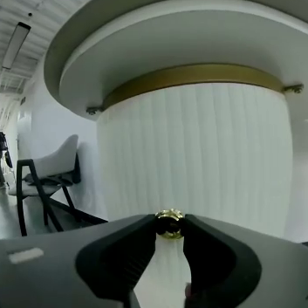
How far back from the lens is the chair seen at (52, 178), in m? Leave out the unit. 0.767
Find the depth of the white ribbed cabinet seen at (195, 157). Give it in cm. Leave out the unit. 10.3
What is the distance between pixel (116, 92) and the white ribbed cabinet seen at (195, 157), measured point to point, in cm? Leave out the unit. 10.4
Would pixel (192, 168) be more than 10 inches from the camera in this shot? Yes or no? No
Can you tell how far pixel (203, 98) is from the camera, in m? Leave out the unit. 0.098
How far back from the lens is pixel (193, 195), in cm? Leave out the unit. 10.5
